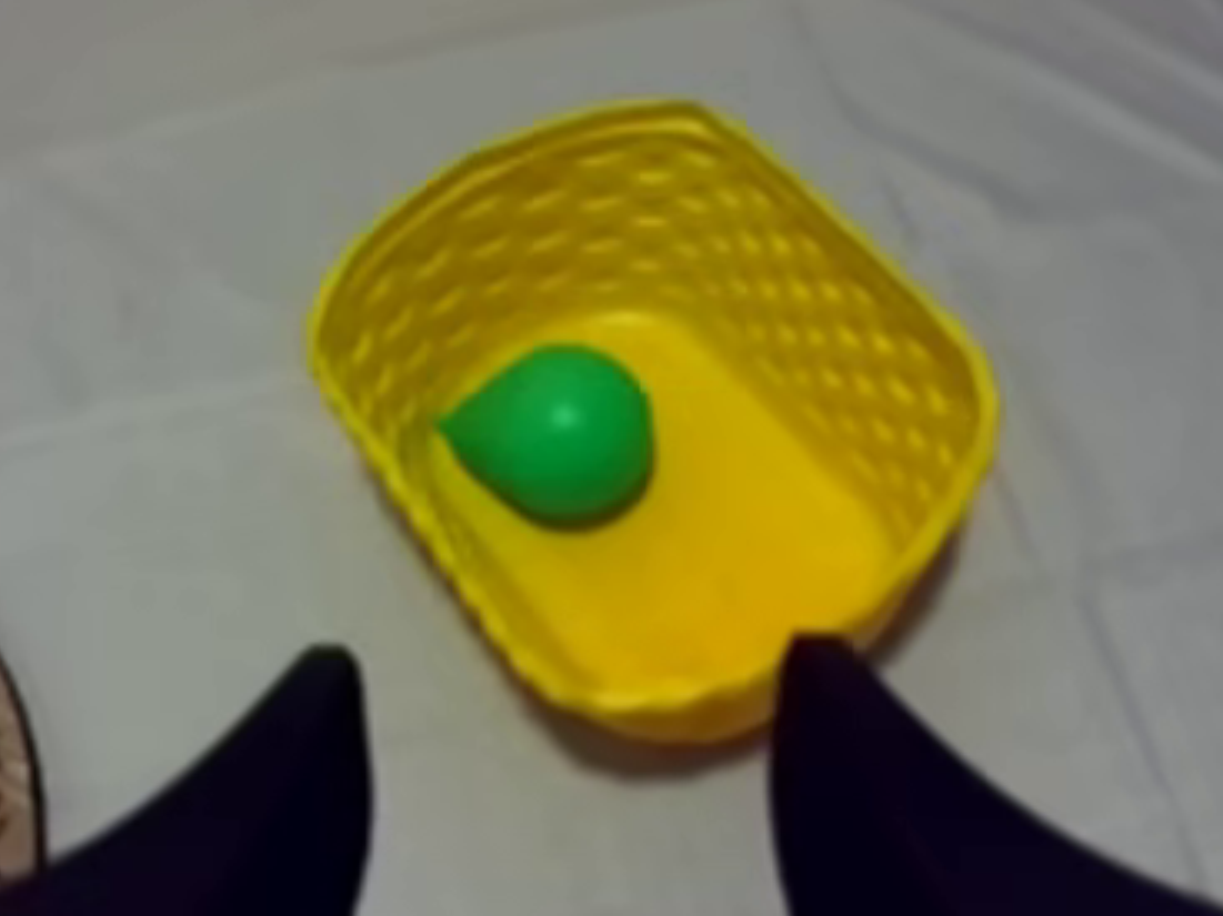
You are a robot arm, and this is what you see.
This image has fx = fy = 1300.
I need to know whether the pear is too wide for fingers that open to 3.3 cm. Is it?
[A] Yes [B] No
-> [A] Yes
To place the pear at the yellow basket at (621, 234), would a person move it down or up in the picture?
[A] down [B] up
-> [B] up
